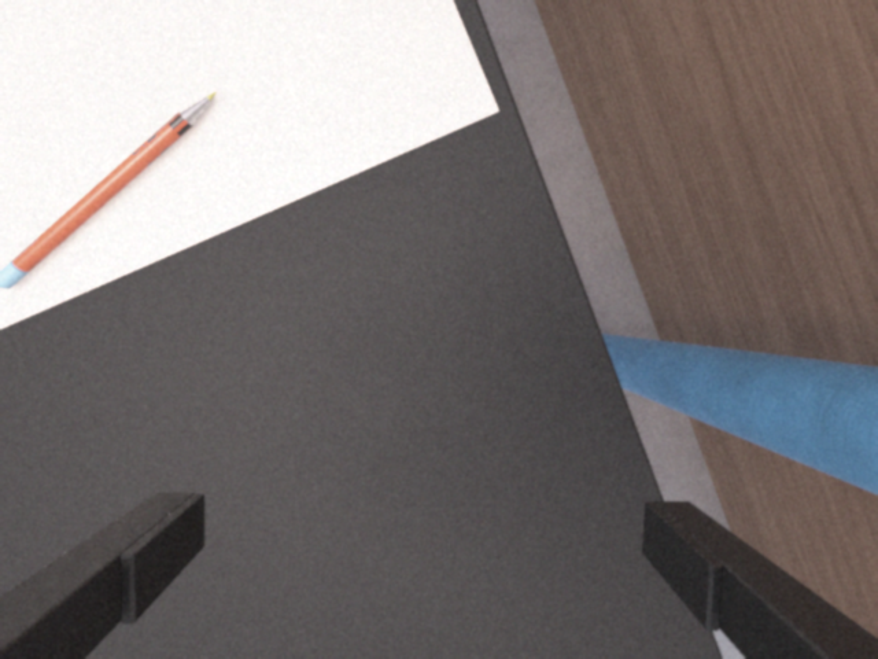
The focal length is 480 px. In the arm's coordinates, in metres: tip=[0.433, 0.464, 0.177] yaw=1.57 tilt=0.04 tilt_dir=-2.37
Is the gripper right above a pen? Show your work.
Pen: at (102, 194)
Spot straight below the gripper: (435, 420)
Gap right in the picture ≈ -0.139 m
Gap up in the picture ≈ 0.091 m
Picture right, in the arm's axes = (cos(yaw), sin(yaw)) = (cos(1.57), sin(1.57)) = (0.001, 1.000)
Picture up, in the arm's axes = (-sin(yaw), cos(yaw)) = (-1.000, 0.001)
Move = gap right · picture right + gap up · picture up = -0.139 · (0.001, 1.000) + 0.091 · (-1.000, 0.001) = (-0.091, -0.139) m
Goal = tip + move = (0.433, 0.464) + (-0.091, -0.139) = (0.342, 0.325) m
Distance to move = √((-0.091)² + (-0.139)²) = 0.166 m
Lined up (within 0.02 m)? 0.166 ≥ 0.02, so no
